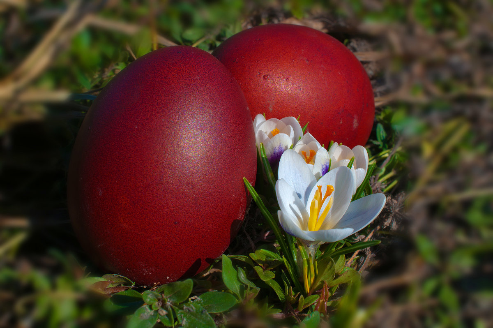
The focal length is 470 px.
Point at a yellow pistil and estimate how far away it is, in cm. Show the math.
Pixel: (318, 206)
Edge pixels: (311, 231), (328, 184)
Size in the image = sqrt((328 - 311)**2 + (231 - 184)**2) = 50 px
Physical size ~ 1.2 cm
Distance = focal length * physical size / size in the image = 470 * 1.2 / 50 = 11.3 cm
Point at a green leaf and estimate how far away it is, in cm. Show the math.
Pixel: (272, 226)
Edge pixels: (244, 177), (296, 280)
Size in the image = sqrt((296 - 244)**2 + (280 - 177)**2) = 115 px
Physical size ~ 2.9 cm
Distance = focal length * physical size / size in the image = 470 * 2.9 / 115 = 11.9 cm
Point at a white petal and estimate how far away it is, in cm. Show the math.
Pixel: (338, 194)
Edge pixels: (326, 229), (343, 166)
Size in the image = sqrt((343 - 326)**2 + (229 - 166)**2) = 65 px
Physical size ~ 1.6 cm
Distance = focal length * physical size / size in the image = 470 * 1.6 / 65 = 11.6 cm
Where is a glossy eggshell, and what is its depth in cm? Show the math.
Pixel: (162, 166)
Edge pixels: (132, 278), (194, 47)
Size in the image = sqrt((194 - 132)**2 + (278 - 47)**2) = 239 px
Physical size ~ 5.6 cm
Distance = focal length * physical size / size in the image = 470 * 5.6 / 239 = 11.0 cm
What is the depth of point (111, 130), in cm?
10.9
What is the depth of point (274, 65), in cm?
13.8
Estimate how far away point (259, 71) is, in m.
0.138
